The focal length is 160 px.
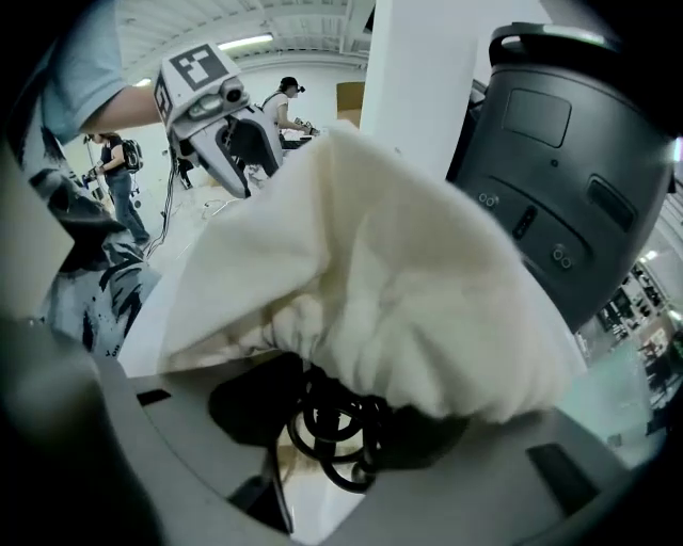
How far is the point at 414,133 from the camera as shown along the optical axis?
297 millimetres

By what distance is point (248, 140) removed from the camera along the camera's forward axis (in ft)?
0.474

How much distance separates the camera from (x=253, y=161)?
0.546 feet

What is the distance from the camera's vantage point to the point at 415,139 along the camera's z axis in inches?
12.05

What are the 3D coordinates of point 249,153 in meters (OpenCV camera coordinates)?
(-0.114, -0.146, 0.155)

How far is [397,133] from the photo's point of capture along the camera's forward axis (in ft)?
0.976

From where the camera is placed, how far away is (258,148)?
0.158 m

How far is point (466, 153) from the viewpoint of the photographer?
1.109ft

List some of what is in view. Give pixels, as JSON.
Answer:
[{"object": "bag", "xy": [374, 257]}, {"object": "black coiled cord", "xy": [327, 421]}]

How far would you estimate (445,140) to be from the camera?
304 mm
